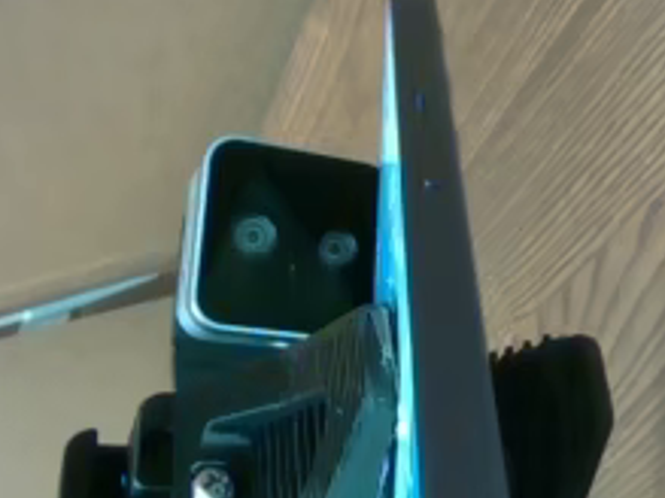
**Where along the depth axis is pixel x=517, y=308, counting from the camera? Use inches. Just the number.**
21.1

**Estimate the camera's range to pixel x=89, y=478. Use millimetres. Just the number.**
195

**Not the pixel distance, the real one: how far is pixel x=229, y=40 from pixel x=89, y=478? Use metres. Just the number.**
0.512

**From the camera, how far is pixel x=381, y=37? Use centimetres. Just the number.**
58.7

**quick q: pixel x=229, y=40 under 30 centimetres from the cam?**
no

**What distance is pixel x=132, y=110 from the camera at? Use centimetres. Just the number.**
71.2

